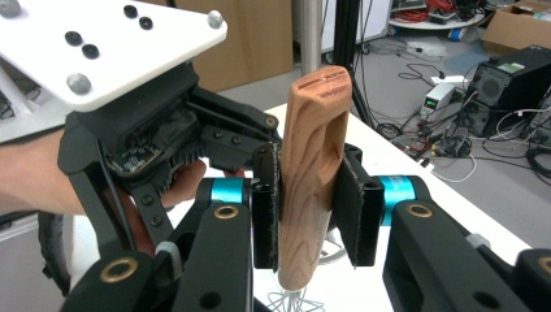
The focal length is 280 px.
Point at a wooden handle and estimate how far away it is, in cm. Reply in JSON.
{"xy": [320, 95], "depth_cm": 7.3}
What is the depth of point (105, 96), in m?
0.090
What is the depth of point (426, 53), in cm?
224.0
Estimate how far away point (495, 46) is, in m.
2.127
